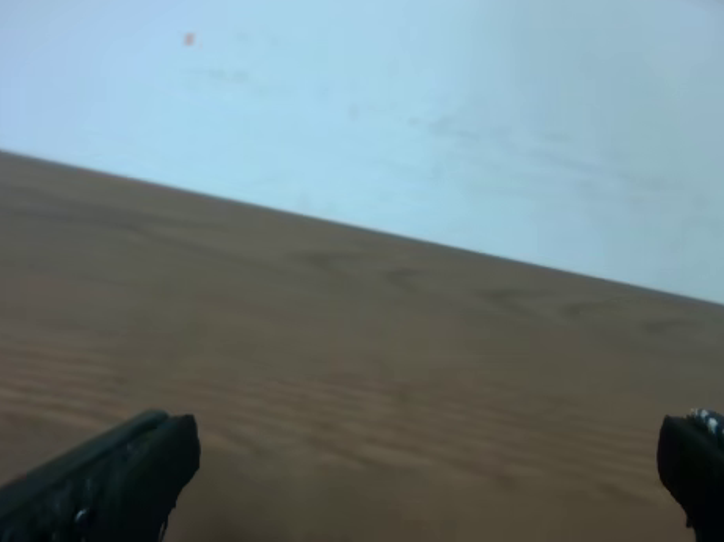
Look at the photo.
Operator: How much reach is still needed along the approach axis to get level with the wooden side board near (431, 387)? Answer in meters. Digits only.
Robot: 0.252
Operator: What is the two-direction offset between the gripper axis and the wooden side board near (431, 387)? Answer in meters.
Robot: left 0.001, down 0.200
